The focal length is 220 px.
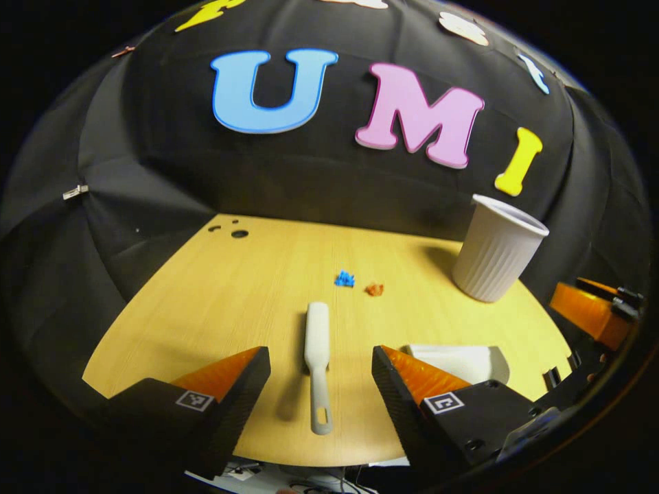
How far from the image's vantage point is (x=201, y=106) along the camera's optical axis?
1.403ft

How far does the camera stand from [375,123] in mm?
489

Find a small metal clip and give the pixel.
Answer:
(75, 192)

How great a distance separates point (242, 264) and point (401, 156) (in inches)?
21.05

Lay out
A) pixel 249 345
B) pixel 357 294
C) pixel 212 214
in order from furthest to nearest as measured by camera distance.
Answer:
pixel 212 214 > pixel 357 294 > pixel 249 345

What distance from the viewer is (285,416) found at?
0.649 ft

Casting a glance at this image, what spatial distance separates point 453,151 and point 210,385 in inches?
28.08

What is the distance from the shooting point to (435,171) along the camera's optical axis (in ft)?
1.844

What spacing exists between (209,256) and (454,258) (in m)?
0.724

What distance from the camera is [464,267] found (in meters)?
0.486

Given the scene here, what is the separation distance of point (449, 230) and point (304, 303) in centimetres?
57.1

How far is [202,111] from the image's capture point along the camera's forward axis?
439 mm

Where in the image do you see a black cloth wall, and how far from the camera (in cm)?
(168, 178), 57.1 cm

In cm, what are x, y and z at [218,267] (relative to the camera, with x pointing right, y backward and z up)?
(-26.2, -47.1, -5.4)

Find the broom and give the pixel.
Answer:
(317, 343)

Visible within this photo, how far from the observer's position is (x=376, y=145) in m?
0.530

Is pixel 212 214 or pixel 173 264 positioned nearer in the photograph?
pixel 173 264

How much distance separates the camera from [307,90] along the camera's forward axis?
16.34 inches

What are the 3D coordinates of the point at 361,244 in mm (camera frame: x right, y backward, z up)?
(94, -642, 8)
